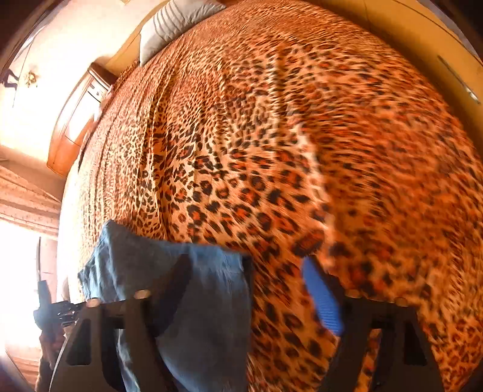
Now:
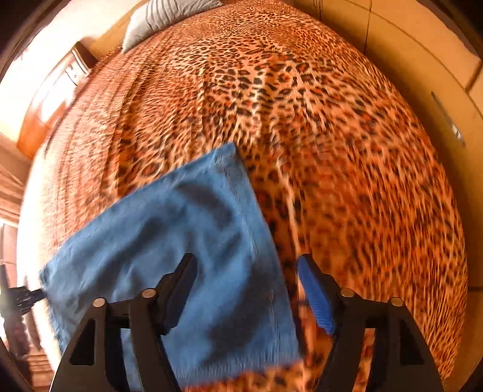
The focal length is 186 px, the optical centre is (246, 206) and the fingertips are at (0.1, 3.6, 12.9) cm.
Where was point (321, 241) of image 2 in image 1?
[342, 187]
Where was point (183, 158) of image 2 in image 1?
[213, 137]
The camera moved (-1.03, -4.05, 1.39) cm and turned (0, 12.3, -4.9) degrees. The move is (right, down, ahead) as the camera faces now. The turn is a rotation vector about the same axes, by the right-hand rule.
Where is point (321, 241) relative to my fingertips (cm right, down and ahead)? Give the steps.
Same point in image 1: (342, 187)
Lens distortion: large, but it mostly cancels out here
Corrected for the turn = (342, 187) rotated by (0, -12.3, 4.9) degrees = (297, 195)
Disparity in y = 195 - 241 = -46 px
Pixels from centre = 195 - 206 = -11 px
Depth = (focal length × move down - pixels from centre × move ahead) / disparity = (186 × (-4.05) - (-11) × 1.39) / (-46) = (-753.3 - (-15.29)) / (-46) = -738.01 / (-46) = 16.0 cm
Right of the camera ≈ 7.0 cm
Down from the camera ≈ 3.2 cm
Offset = (right, down, depth) - fingertips = (7.0, 3.2, 16.0) - (0.1, 3.6, 12.9) = (6.9, -0.4, 3.1) cm
Between the fingers? no
